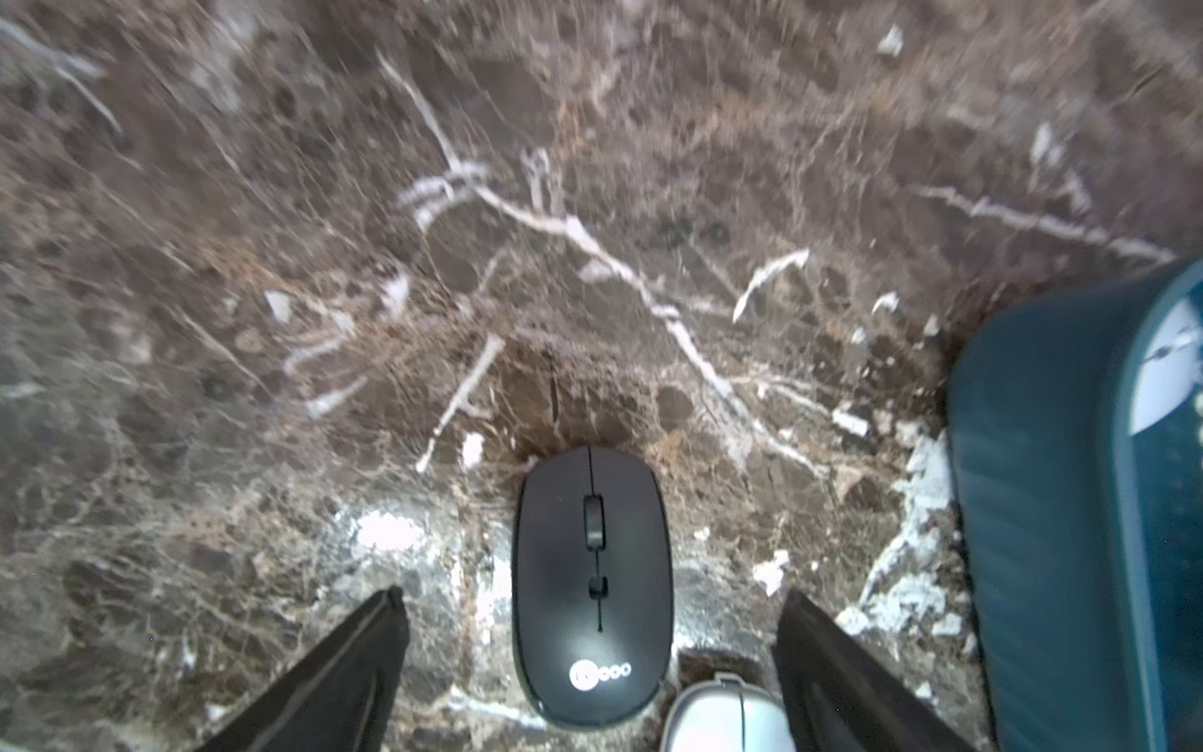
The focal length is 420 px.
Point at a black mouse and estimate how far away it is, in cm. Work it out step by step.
Pixel: (591, 534)
Endpoints: (512, 589), (671, 584)
Apparent span = sqrt((671 - 512)^2 + (589 - 584)^2) = 159 px
True span: about 5.4 cm
Distance from the camera = focal length * true span / apparent span = 420 * 5.4 / 159 = 14.3 cm
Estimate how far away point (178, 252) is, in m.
0.143
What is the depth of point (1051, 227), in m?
0.190
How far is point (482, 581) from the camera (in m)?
0.163
